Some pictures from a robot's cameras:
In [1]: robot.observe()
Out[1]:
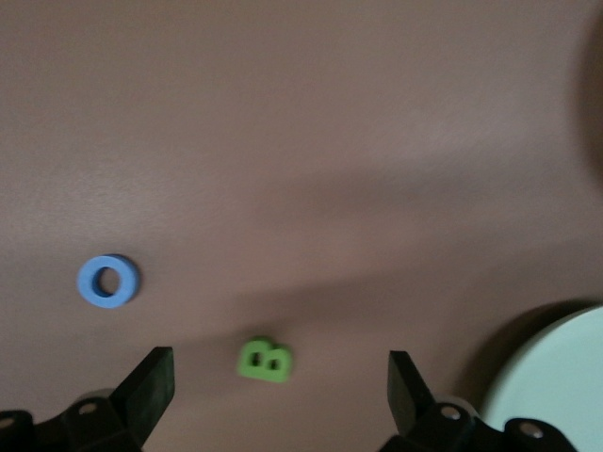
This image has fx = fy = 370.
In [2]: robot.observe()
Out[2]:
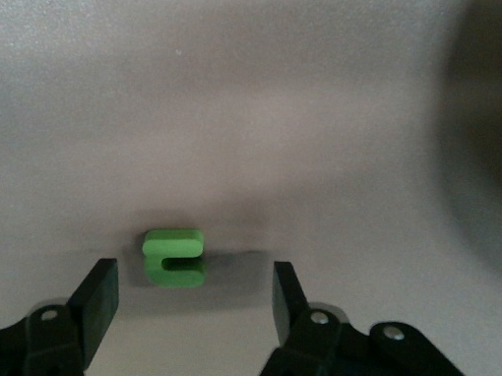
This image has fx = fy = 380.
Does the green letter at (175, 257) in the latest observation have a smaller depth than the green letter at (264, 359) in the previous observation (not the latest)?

yes

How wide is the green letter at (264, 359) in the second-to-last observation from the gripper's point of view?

0.9 inches

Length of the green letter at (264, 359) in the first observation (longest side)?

1.4 inches

